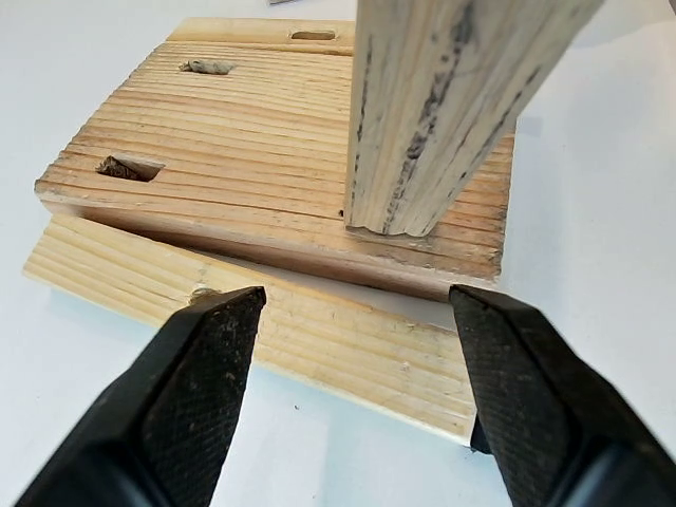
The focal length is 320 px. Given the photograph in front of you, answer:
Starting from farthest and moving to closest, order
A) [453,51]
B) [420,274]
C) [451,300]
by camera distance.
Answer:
[420,274] → [451,300] → [453,51]

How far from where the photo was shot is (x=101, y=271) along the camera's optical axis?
0.151 meters

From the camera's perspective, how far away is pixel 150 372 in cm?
5.7

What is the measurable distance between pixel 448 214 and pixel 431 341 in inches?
2.11

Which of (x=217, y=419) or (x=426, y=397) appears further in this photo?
(x=426, y=397)

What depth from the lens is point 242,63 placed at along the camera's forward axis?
0.205 metres

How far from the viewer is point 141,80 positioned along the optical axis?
7.95 inches

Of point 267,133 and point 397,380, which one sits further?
point 267,133

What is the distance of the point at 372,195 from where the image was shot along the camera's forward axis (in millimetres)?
113

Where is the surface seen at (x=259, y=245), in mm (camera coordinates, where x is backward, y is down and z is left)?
(-144, -13, 39)

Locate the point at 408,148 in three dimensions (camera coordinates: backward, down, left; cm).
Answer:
(-8.9, -3.5, -1.7)

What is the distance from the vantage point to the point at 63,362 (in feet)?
0.510

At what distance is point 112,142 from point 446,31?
7.40 inches

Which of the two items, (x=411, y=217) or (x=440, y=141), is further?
(x=411, y=217)

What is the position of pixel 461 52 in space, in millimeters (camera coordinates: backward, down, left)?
(-64, -44, -23)

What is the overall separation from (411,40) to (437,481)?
137 millimetres

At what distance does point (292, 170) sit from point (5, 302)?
0.580 ft

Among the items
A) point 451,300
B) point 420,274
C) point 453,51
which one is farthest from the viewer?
point 420,274

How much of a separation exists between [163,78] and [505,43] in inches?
8.55

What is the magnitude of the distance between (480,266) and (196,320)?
3.99 inches

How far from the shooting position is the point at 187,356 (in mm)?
61

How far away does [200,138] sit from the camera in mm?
171

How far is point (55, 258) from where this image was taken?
0.520ft
